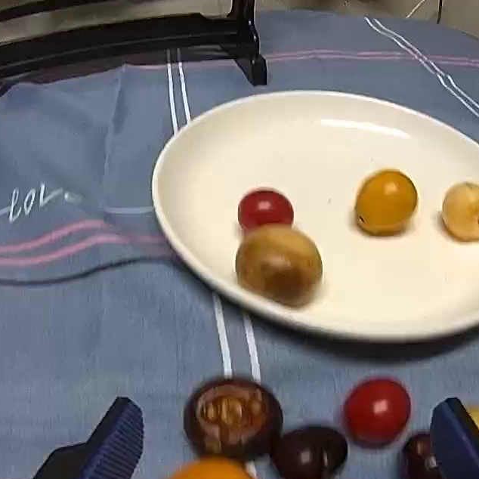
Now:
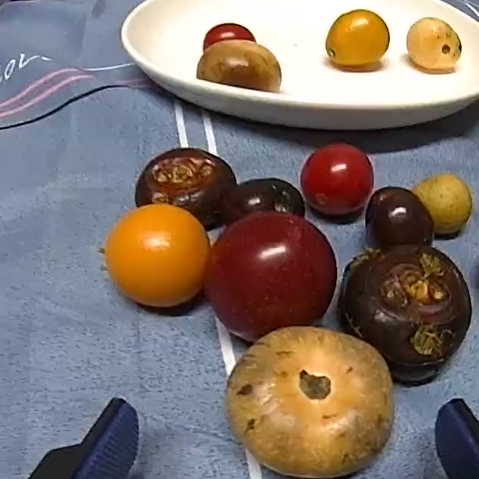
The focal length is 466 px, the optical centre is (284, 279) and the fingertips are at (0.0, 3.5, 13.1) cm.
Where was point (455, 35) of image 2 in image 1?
out of view
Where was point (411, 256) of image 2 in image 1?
out of view
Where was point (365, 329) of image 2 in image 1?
out of view
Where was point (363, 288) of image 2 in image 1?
out of view
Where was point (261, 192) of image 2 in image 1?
[311, 443]
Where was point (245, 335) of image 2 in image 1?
out of view
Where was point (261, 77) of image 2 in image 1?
[303, 282]
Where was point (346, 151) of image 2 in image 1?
[387, 388]
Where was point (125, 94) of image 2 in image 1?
[160, 274]
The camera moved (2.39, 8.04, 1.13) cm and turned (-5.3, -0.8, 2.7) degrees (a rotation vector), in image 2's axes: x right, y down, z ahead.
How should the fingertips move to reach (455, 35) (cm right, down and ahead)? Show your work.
In image 1: out of view, so can't triangulate
Depth by eye ≈ 26.4 cm
Right of the camera ≈ 11.3 cm
Down from the camera ≈ -16.3 cm
Offset = (right, down, depth) − fingertips = (11.3, -16.3, 26.4) − (0.0, 3.5, 13.1) = (11.3, -19.8, 13.3) cm
Between the fingers? no
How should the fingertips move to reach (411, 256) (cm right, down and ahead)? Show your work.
In image 1: out of view, so can't triangulate
Depth by eye ≈ 14.9 cm
Right of the camera ≈ 4.2 cm
Down from the camera ≈ -0.8 cm
Offset = (right, down, depth) − fingertips = (4.2, -0.8, 14.9) − (0.0, 3.5, 13.1) = (4.2, -4.3, 1.8) cm
Between the fingers? no
